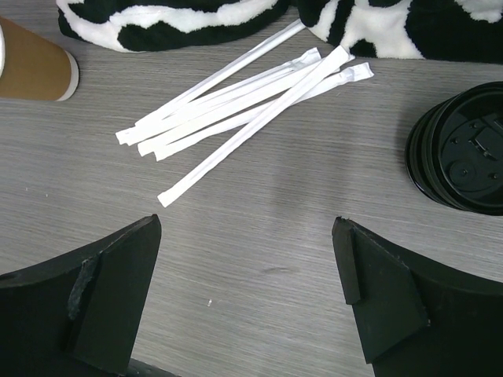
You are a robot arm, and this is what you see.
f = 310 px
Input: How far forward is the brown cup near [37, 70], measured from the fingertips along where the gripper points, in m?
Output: 0.207 m
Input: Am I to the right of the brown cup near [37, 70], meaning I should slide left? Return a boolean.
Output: True
